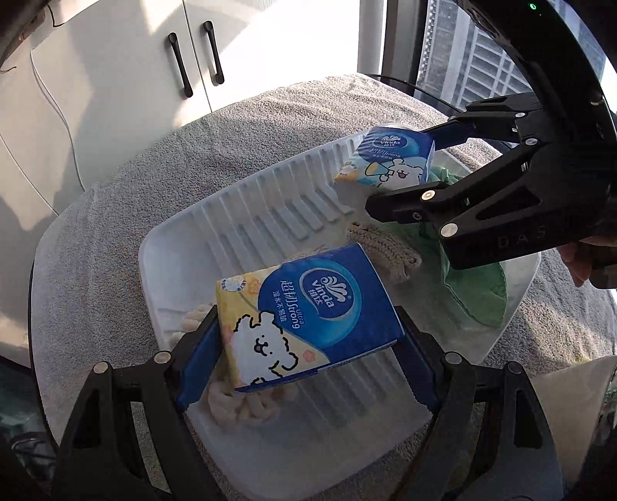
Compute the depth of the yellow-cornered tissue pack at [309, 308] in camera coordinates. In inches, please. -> 3.7
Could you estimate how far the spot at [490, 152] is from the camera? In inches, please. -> 9.4
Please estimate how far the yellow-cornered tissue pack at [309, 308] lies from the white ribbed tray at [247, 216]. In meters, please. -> 0.112
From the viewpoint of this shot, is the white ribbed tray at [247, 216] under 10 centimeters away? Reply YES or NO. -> NO.
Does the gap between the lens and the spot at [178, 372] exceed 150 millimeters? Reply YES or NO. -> NO.
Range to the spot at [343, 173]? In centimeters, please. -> 14.2
